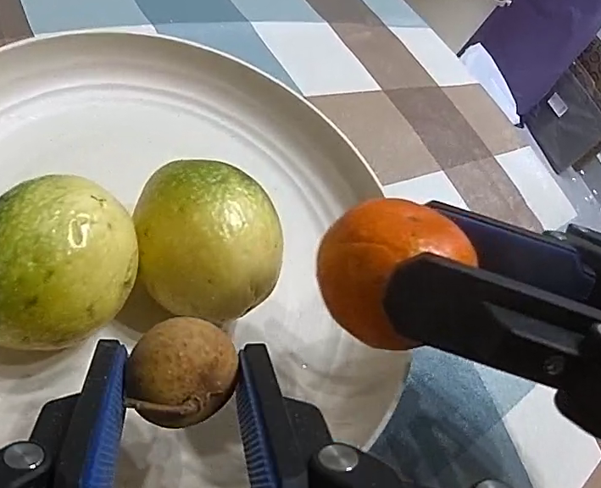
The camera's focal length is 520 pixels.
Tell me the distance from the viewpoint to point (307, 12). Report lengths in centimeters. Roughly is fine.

33 cm

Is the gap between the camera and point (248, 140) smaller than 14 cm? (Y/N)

N

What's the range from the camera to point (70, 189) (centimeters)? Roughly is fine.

12 cm

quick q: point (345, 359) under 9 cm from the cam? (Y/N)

N

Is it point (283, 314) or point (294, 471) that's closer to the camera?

point (294, 471)

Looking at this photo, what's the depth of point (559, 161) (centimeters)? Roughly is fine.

135 cm

